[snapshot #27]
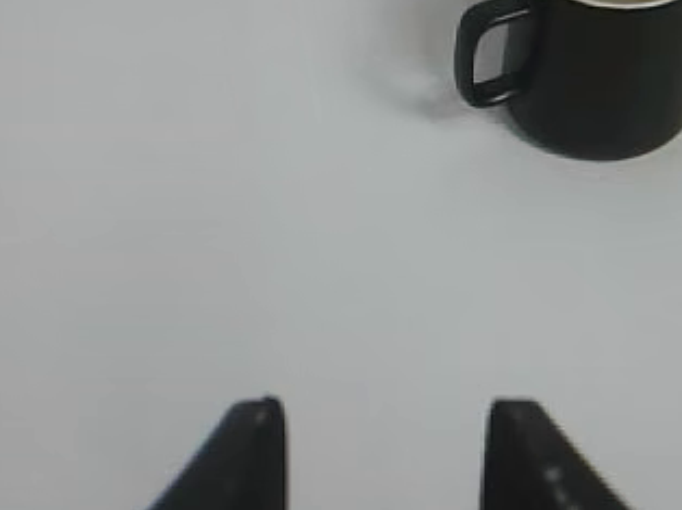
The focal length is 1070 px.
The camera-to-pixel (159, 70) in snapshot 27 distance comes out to five hundred forty-nine millimetres.
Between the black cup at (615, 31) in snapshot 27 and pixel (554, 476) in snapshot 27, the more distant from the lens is the black cup at (615, 31) in snapshot 27.
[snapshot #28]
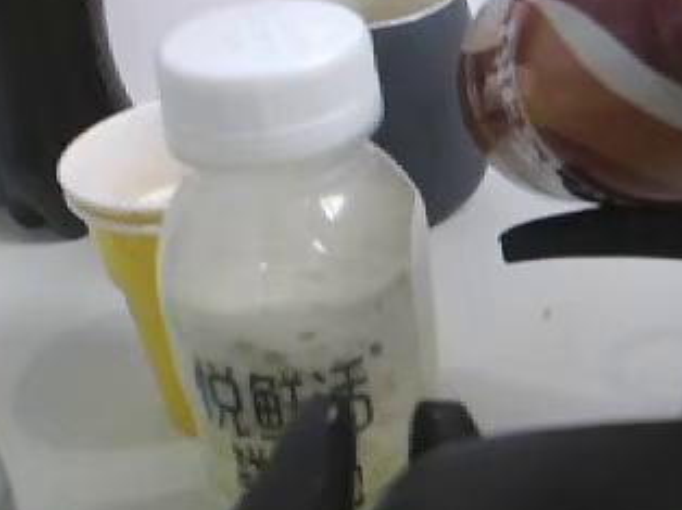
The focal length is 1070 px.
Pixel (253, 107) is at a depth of one hundred eighty millimetres.
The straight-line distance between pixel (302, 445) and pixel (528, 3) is one hundred four millimetres.
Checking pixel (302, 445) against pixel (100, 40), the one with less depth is pixel (302, 445).
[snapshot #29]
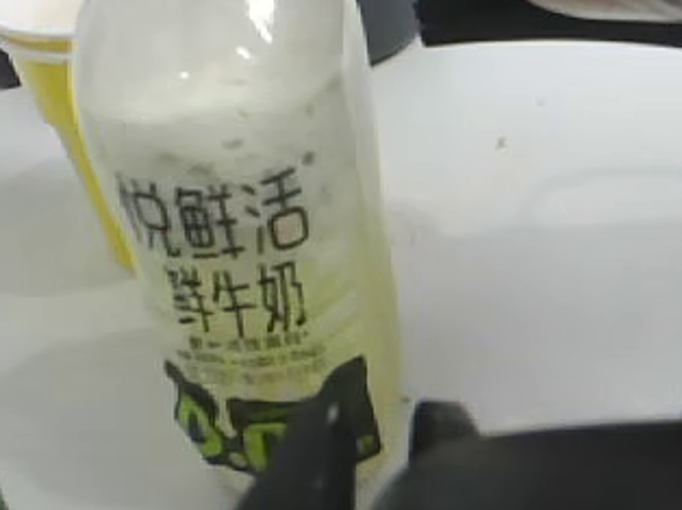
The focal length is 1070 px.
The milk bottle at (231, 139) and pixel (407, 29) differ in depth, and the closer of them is the milk bottle at (231, 139).
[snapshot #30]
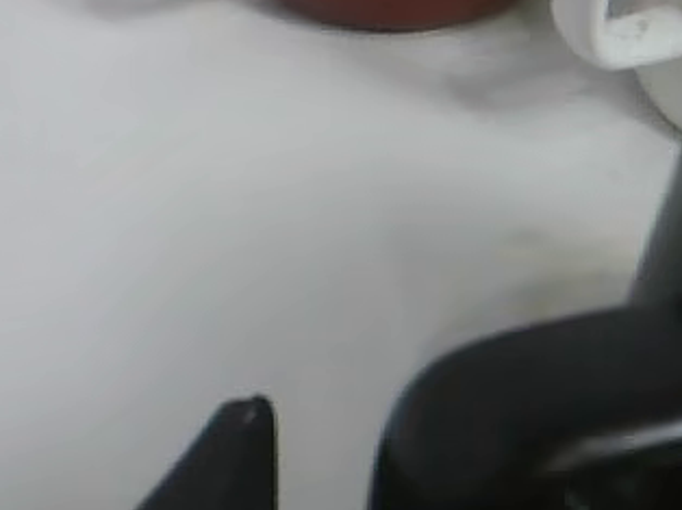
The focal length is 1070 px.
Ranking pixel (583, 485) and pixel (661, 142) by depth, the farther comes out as pixel (661, 142).
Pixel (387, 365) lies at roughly one hundred eighty-two millimetres from the camera.
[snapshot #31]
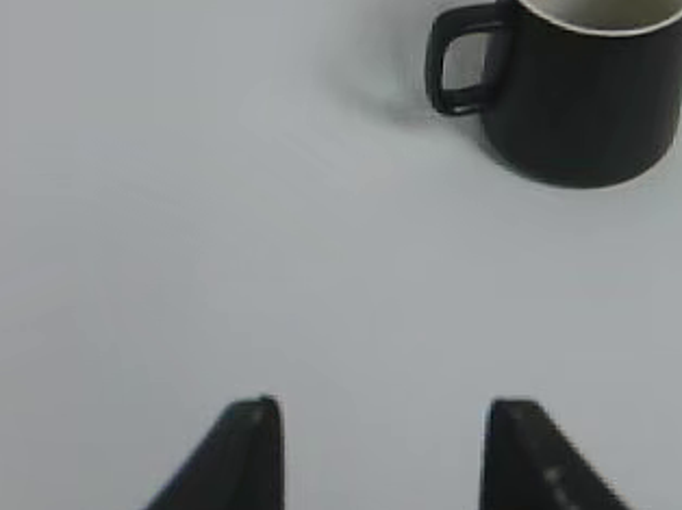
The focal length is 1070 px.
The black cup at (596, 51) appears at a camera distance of four hundred seventeen millimetres.
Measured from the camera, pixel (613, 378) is four hundred twelve millimetres away.
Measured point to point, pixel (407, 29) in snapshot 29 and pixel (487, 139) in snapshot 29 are seventy-one millimetres apart.
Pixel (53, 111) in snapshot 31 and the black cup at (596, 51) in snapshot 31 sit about two hundred fifty-eight millimetres from each other.
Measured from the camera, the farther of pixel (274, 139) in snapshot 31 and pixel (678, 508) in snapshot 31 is pixel (274, 139) in snapshot 31.
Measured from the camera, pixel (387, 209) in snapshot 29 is three hundred seventeen millimetres away.
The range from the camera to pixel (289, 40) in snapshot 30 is two hundred sixty-one millimetres.
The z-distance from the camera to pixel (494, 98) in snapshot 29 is three hundred fifty-nine millimetres.
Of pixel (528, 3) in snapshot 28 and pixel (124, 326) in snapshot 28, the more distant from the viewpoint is pixel (124, 326) in snapshot 28.
